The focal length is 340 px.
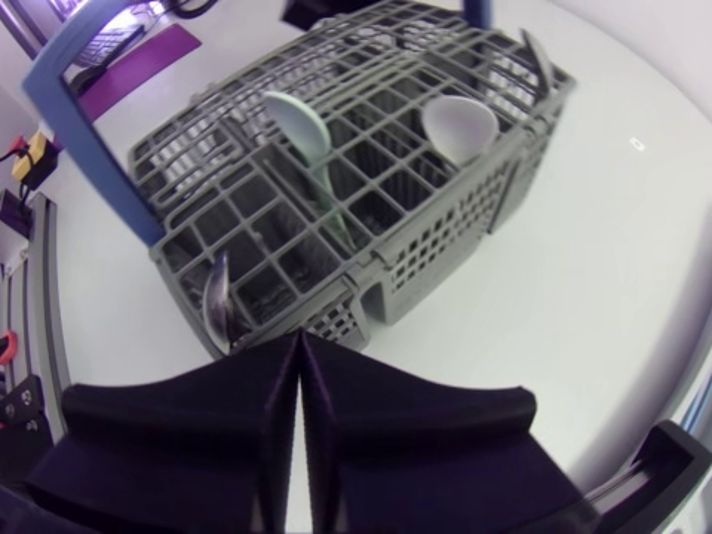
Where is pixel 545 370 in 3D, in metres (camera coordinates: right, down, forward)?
(0.128, 0.068, 0.192)

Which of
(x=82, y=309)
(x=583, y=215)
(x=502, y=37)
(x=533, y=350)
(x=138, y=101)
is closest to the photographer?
(x=502, y=37)

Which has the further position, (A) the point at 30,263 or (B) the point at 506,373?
(A) the point at 30,263

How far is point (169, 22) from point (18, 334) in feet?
2.467

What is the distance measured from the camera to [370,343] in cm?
21.6

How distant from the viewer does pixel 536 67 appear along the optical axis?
14.7cm

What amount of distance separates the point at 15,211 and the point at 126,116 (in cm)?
23.0

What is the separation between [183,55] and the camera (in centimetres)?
43.9

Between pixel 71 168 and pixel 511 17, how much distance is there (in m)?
0.719

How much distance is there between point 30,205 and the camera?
28.4cm

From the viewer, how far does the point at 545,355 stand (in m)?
0.196

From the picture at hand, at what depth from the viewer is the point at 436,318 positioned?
0.714 ft

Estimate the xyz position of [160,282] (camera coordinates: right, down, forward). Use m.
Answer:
(-0.166, 0.015, 0.255)

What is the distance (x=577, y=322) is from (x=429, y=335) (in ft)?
0.367

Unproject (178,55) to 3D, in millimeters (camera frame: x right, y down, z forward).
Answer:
(-295, -370, 442)

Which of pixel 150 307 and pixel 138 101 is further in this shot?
pixel 138 101

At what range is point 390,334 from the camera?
0.712 ft

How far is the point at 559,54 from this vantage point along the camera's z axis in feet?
1.058

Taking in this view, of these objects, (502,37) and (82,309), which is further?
(82,309)

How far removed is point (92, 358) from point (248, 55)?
43.4 cm

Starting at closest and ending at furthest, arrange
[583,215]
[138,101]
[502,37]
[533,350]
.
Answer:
[502,37]
[533,350]
[583,215]
[138,101]

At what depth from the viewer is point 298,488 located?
0.180m

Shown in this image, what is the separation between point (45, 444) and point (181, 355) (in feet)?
0.501
